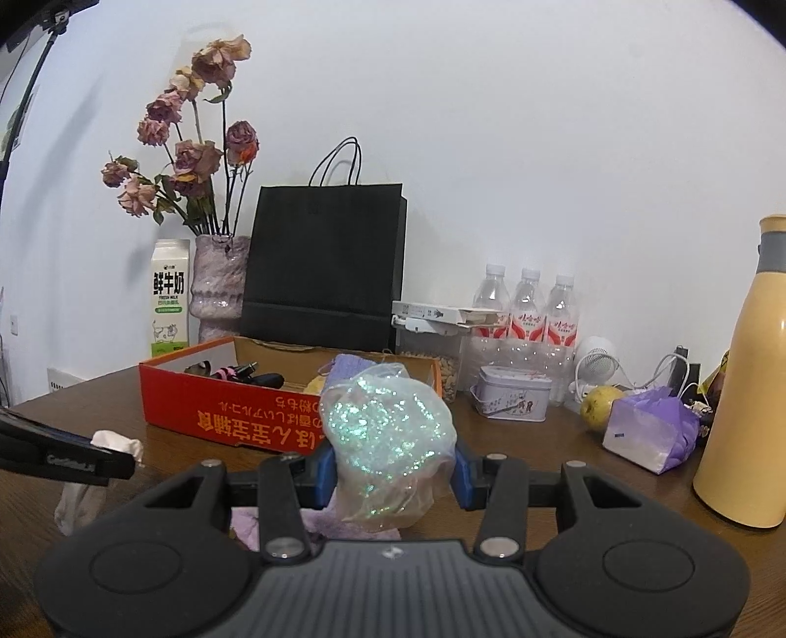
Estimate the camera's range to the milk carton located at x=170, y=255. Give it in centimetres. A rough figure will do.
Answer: 54 cm
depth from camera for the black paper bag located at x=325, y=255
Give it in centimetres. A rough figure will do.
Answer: 54 cm
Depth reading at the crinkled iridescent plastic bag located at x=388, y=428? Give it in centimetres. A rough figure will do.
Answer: 12 cm
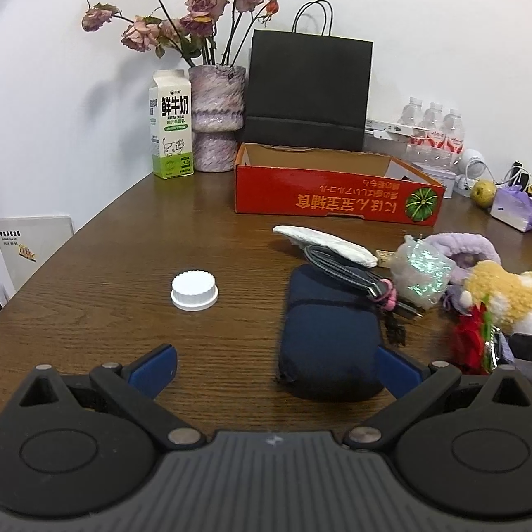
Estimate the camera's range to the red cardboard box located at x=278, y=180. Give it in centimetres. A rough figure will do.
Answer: 41 cm
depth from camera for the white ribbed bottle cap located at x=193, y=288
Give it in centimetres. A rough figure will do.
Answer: 25 cm
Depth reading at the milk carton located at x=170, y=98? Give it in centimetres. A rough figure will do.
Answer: 51 cm
